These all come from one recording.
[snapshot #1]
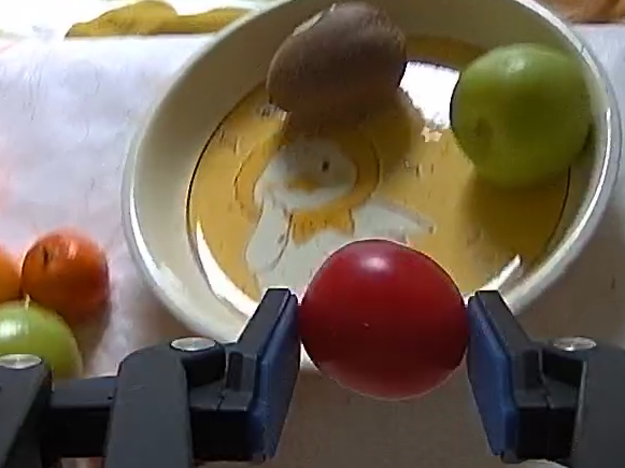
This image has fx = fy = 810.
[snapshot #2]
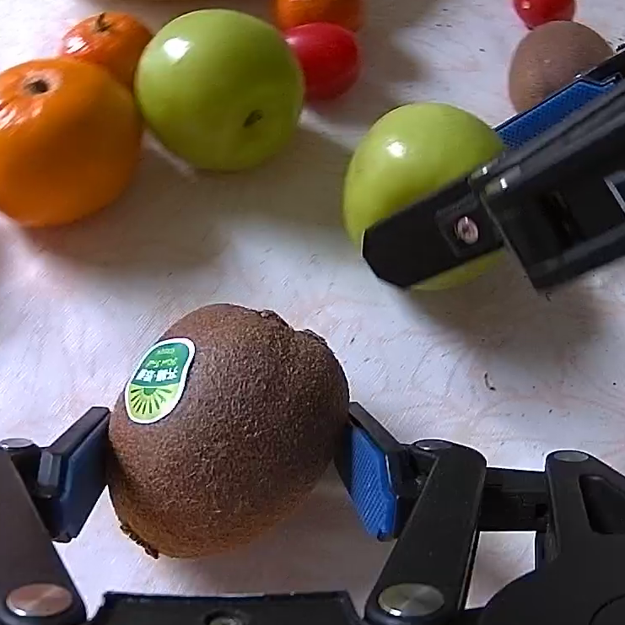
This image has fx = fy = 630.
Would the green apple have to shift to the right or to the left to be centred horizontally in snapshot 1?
Left.
